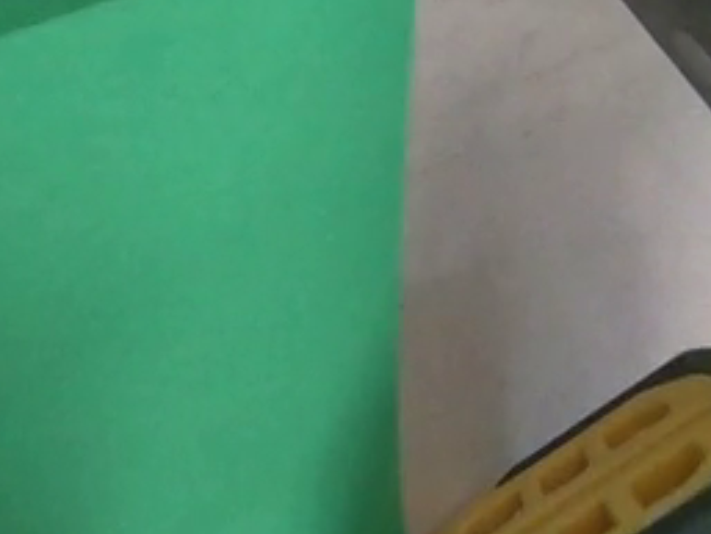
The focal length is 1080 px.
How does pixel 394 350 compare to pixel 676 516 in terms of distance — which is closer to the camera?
pixel 676 516

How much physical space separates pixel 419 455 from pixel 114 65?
0.072 meters

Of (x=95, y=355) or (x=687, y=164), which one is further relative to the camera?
(x=687, y=164)

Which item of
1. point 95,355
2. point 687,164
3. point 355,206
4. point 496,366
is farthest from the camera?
point 687,164

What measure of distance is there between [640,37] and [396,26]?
7.3 centimetres

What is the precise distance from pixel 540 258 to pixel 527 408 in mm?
25

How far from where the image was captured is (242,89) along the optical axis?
13.2 centimetres

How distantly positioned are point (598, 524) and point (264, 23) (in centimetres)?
7.4

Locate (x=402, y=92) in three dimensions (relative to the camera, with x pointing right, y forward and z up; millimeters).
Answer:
(6, 155, 24)

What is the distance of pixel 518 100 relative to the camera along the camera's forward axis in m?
0.179

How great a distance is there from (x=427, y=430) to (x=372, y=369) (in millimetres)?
17

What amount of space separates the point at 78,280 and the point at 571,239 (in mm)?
101

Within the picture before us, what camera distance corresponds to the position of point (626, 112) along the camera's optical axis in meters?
0.206

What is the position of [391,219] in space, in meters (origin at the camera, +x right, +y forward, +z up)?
(0.005, 0.153, 0.006)

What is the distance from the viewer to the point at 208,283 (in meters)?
0.128

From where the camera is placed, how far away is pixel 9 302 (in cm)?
10.8

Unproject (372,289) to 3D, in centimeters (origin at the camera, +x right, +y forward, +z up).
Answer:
(0.2, 14.9, -0.3)

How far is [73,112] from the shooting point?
0.114 meters

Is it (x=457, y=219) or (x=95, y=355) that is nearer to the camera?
(x=95, y=355)

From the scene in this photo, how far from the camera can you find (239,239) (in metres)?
0.131

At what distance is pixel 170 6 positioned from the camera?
0.124 m

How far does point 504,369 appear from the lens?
17.4 centimetres

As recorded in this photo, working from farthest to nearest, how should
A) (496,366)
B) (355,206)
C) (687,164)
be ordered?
(687,164) → (496,366) → (355,206)
